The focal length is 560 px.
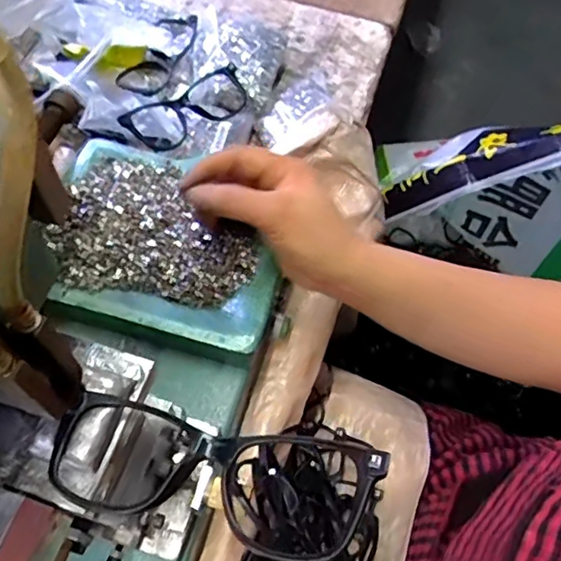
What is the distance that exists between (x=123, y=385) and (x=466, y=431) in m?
0.40

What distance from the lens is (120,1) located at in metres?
0.69

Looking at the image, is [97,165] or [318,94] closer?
[97,165]

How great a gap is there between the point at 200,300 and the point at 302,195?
0.372 feet

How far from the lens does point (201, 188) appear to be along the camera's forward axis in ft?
1.20

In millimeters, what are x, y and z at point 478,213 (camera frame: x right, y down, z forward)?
(297, -100, 845)

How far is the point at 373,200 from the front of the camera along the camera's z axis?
21.95 inches

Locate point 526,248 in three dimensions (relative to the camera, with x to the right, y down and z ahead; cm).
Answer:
(38.1, -5.0, 87.4)

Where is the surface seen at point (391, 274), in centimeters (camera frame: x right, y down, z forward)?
(7.6, -0.4, 38.3)

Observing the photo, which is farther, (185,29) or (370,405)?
(185,29)

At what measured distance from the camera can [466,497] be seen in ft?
1.42

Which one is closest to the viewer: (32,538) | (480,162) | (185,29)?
(32,538)

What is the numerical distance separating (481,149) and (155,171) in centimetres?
32.5

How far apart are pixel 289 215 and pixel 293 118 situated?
0.837 feet

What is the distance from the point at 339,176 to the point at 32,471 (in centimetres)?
39.3

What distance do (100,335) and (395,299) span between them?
8.59 inches

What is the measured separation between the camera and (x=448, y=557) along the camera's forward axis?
350 mm

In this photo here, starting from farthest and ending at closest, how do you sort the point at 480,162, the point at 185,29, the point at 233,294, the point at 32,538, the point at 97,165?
the point at 185,29, the point at 480,162, the point at 97,165, the point at 233,294, the point at 32,538

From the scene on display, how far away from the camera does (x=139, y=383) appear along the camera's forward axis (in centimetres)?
26.8

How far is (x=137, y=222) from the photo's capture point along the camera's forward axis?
1.419 ft

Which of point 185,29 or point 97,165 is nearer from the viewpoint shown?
point 97,165

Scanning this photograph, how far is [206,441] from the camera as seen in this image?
0.778ft

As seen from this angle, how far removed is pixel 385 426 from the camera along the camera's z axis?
1.780 feet
